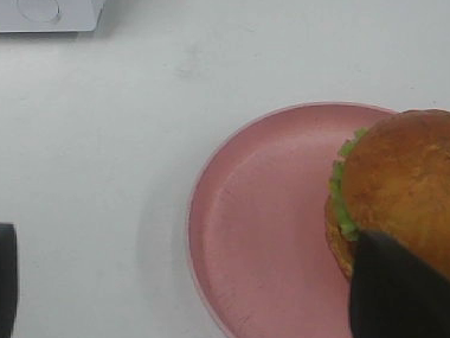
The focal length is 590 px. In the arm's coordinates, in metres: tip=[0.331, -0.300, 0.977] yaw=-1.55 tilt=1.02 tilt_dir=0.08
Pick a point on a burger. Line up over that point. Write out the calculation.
Burger: pixel (437, 193)
Going straight down, the gripper lands: below the image
Error right in the image ≈ 0.111 m
Error up in the image ≈ 0.096 m
Image right, in the arm's axes = (cos(yaw), sin(yaw)) = (cos(-1.55), sin(-1.55)) = (0.021, -1.000)
Image up, in the arm's axes = (-sin(yaw), cos(yaw)) = (1.000, 0.021)
Move = error right × image right + error up × image up = 0.111 × (0.021, -1.000) + 0.096 × (1.000, 0.021) = (0.098, -0.109) m
Target = tip + move = (0.331, -0.300) + (0.098, -0.109) = (0.429, -0.409) m
Length of the move = √(0.098² + (-0.109)²) = 0.147 m
Already lined up (within 0.02 m)? 0.147 ≥ 0.02, so no
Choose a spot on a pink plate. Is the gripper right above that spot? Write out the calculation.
Pink plate: pixel (268, 255)
Going straight down, the gripper lands: below the image
Error right in the image ≈ 0.033 m
Error up in the image ≈ 0.110 m
Image right, in the arm's axes = (cos(yaw), sin(yaw)) = (cos(-1.55), sin(-1.55)) = (0.021, -1.000)
Image up, in the arm's axes = (-sin(yaw), cos(yaw)) = (1.000, 0.021)
Move = error right × image right + error up × image up = 0.033 × (0.021, -1.000) + 0.110 × (1.000, 0.021) = (0.111, -0.031) m
Target = tip + move = (0.331, -0.300) + (0.111, -0.031) = (0.442, -0.331) m
Length of the move = √(0.111² + (-0.031)²) = 0.115 m
Lined up (within 0.02 m)? 0.115 ≥ 0.02, so no
